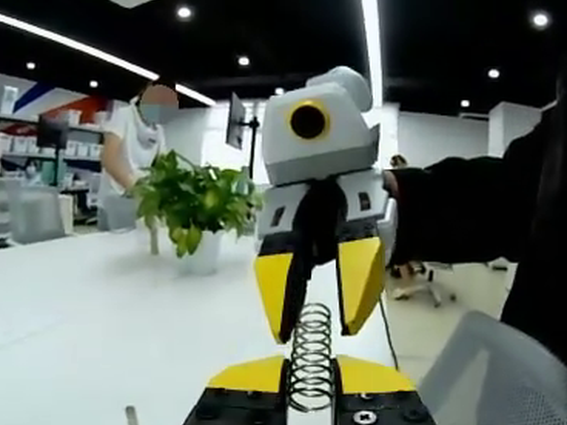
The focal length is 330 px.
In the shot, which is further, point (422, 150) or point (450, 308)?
point (422, 150)

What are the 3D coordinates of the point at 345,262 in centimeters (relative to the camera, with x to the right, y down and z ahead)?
(2.8, 2.3, 14.3)

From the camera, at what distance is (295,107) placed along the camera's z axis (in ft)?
0.672

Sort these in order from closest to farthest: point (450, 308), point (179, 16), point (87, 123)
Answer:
point (450, 308) < point (179, 16) < point (87, 123)

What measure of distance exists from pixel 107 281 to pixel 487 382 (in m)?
0.827

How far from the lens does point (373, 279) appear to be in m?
0.136

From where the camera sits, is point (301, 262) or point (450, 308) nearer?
point (301, 262)

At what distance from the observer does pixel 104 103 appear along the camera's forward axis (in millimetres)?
5309

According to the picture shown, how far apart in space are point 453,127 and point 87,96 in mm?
6527

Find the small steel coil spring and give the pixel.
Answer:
(310,356)

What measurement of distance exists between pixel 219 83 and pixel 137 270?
494.6 centimetres

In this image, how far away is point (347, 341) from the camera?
0.555 m

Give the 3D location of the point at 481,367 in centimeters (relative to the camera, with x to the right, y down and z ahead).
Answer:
(19.9, 16.2, 26.2)

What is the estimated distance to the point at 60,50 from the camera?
3.805 meters

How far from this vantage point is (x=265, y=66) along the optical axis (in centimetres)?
459.4

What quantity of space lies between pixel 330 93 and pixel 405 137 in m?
5.220

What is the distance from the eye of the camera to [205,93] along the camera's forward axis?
547.8 centimetres

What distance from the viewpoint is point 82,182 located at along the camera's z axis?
4855mm
